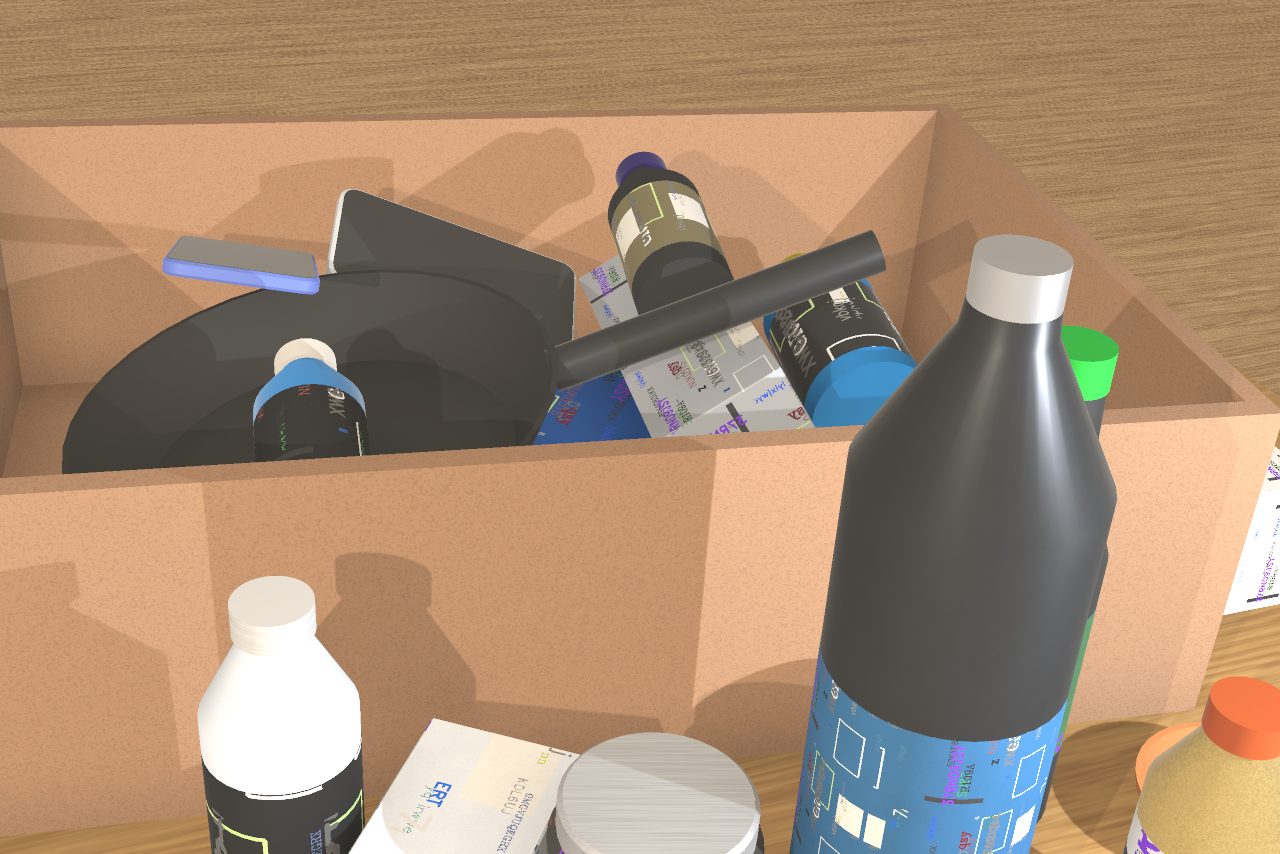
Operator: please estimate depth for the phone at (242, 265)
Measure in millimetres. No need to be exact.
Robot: 795mm
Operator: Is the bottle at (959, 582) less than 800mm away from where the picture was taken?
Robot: yes
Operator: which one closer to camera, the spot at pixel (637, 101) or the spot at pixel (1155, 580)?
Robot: the spot at pixel (1155, 580)
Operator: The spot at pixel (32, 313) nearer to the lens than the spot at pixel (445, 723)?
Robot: no
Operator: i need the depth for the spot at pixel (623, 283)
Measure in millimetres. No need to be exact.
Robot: 935mm
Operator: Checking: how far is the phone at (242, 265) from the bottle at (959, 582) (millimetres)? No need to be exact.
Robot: 439mm
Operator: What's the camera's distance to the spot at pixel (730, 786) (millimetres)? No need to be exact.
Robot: 585mm
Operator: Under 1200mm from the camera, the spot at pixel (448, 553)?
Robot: yes
